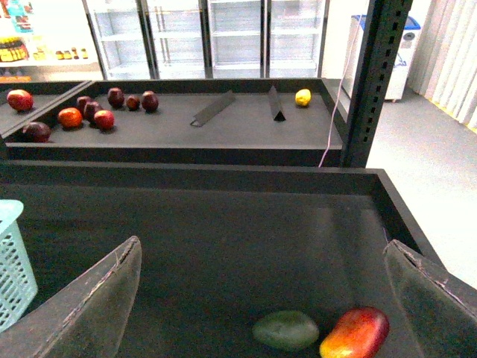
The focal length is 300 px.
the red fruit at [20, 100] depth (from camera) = 141.6 centimeters
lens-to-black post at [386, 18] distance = 58.9 centimeters
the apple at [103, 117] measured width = 7.8 centimeters
